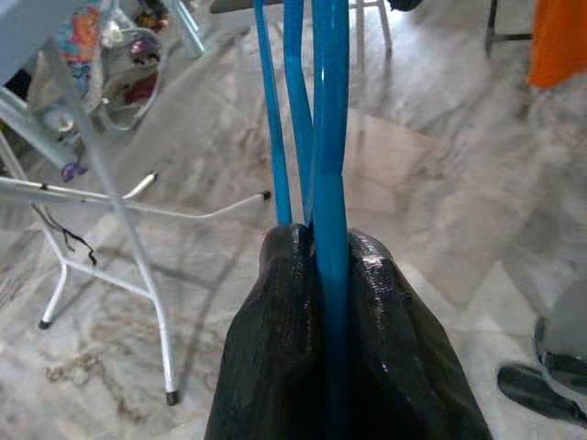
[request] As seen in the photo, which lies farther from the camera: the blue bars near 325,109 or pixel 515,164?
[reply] Pixel 515,164
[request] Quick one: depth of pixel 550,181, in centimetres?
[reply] 88.5 cm
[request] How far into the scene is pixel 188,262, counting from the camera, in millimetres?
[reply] 1086 mm
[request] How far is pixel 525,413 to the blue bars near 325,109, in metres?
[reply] 0.803 m
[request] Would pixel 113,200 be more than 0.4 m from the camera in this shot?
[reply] Yes
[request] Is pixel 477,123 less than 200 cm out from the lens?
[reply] Yes
